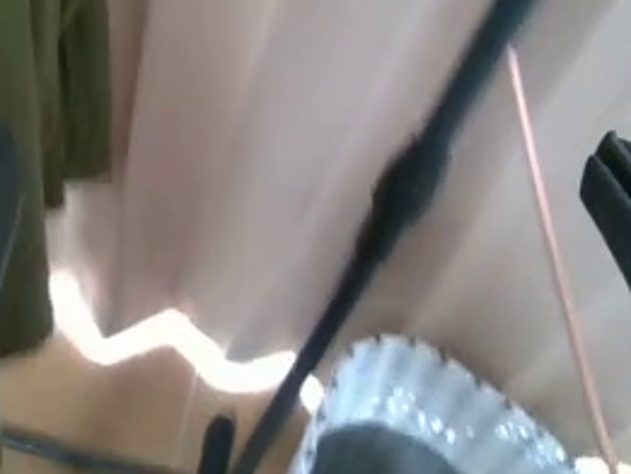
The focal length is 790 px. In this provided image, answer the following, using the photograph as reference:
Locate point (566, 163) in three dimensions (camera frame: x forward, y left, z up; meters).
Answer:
(0.777, -0.240, 0.072)

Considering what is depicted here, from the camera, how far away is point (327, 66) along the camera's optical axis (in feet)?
2.231

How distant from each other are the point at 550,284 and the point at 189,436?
0.512 m

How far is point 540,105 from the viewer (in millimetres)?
714

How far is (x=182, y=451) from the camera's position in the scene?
3.491 feet

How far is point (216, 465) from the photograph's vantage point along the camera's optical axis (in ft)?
3.463

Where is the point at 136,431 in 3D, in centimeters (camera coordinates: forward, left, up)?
(105.2, 24.0, -26.0)

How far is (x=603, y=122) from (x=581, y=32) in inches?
4.32

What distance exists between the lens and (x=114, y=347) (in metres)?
1.087

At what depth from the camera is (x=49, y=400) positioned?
1.028 meters

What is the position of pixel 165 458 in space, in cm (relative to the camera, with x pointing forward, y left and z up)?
(105.2, 20.1, -29.4)

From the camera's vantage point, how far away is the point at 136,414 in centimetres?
106.1

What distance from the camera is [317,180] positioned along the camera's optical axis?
0.802 m

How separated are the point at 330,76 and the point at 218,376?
56.9 centimetres

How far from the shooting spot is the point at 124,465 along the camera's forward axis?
1021 mm

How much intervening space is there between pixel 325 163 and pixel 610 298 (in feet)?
1.303
